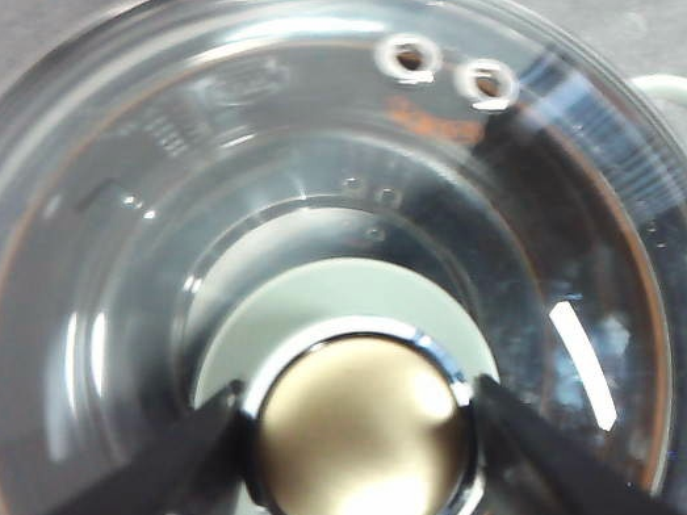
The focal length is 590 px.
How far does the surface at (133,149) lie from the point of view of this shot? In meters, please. 0.189 meters.
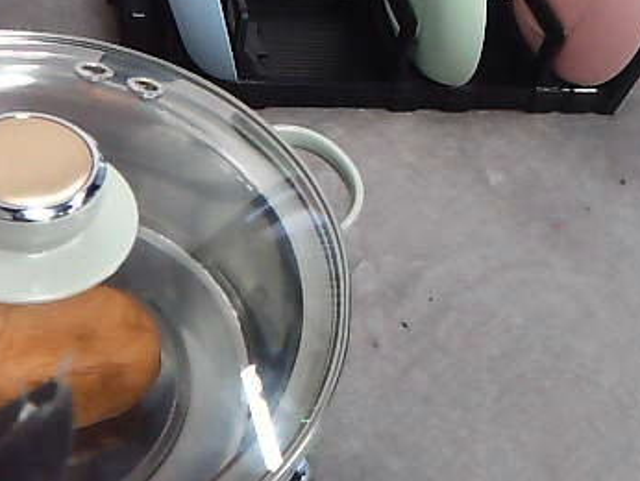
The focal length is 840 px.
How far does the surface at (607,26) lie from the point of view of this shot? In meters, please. 0.584 meters.
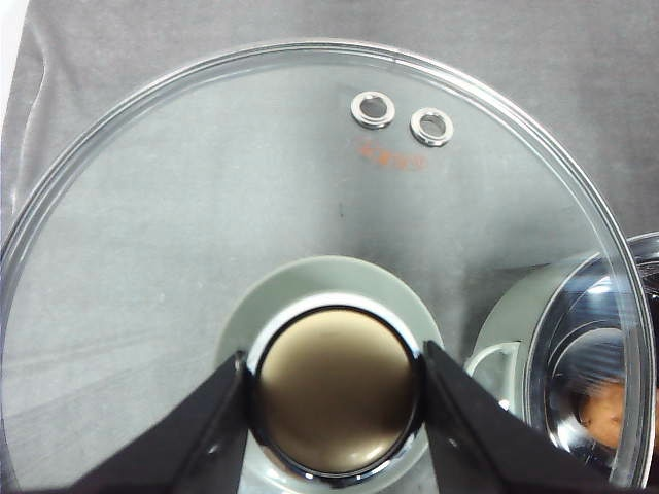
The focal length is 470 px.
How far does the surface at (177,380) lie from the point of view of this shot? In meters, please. 0.428 meters.
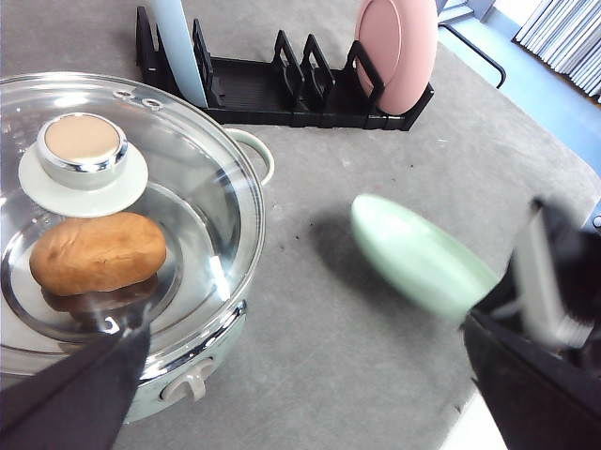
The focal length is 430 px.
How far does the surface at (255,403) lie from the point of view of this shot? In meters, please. 0.385 meters.
